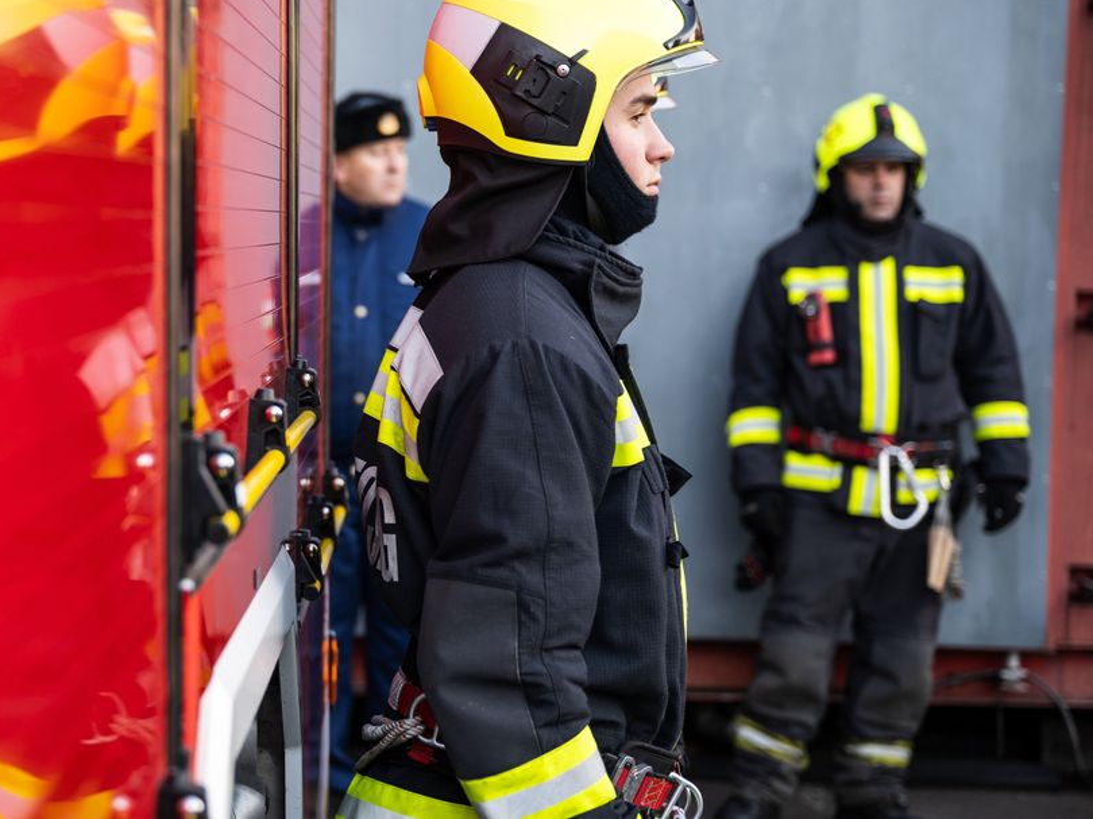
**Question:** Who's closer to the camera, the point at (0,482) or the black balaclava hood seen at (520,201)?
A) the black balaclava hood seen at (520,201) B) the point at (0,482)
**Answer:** B

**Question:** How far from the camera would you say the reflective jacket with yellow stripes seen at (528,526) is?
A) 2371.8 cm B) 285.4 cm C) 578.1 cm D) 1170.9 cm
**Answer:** B

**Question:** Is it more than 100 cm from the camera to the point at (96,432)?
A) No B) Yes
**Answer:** B

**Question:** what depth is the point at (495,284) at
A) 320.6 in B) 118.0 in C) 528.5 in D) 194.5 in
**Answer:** B

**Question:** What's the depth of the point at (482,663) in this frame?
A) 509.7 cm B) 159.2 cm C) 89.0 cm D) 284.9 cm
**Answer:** D

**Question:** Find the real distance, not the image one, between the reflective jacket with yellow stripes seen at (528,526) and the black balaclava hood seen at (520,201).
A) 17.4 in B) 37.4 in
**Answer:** A

